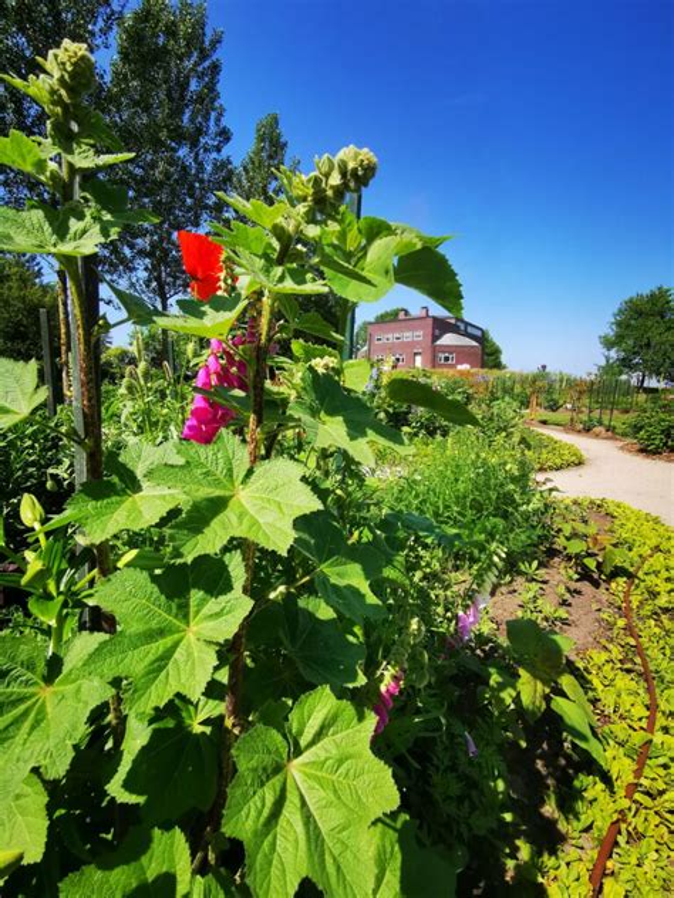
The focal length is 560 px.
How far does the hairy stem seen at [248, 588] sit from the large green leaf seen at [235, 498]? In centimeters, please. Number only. 16.6
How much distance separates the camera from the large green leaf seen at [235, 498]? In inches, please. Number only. 30.2
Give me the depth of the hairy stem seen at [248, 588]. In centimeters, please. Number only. 85.1
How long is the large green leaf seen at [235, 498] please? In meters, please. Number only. 0.223
